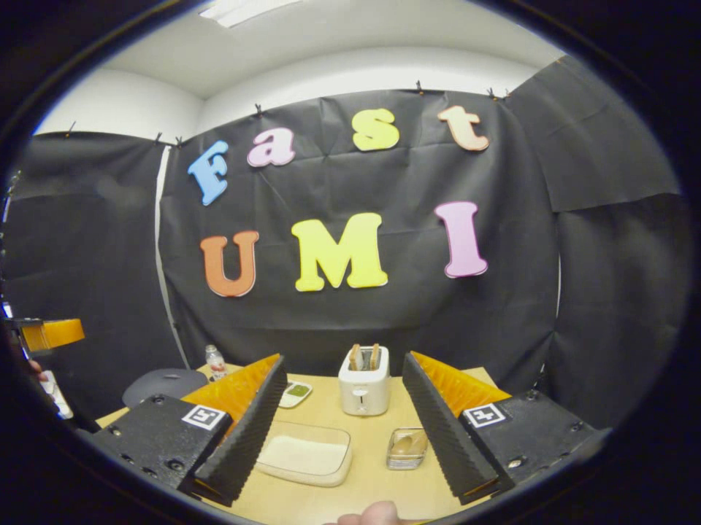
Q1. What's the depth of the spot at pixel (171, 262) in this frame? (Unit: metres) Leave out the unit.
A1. 0.903

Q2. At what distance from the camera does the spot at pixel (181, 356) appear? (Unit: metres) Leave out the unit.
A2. 0.916

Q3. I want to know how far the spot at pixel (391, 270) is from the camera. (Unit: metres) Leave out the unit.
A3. 0.860

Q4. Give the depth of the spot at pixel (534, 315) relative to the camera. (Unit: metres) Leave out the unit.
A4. 0.742

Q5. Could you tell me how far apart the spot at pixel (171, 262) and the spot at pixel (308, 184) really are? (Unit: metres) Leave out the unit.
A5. 0.793

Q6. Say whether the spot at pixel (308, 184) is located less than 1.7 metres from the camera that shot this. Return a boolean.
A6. true

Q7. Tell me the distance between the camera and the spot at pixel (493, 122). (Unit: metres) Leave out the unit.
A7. 0.789

